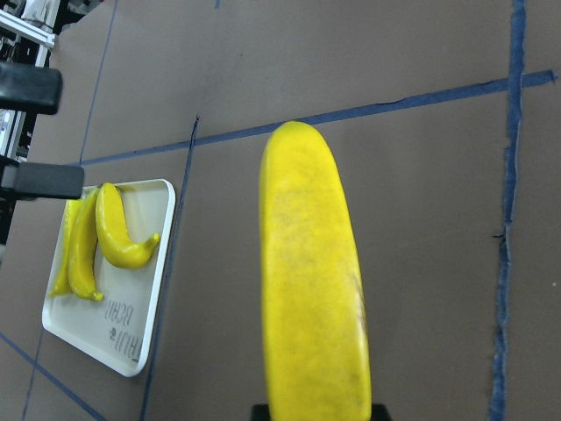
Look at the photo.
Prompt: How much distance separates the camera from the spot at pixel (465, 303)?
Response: 28.3 cm

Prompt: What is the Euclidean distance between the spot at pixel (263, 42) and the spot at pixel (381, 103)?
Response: 21.0 cm

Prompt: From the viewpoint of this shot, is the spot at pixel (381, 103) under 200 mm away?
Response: No

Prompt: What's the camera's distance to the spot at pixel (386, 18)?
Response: 38.1 cm

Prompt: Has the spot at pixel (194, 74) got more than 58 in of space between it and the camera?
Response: No

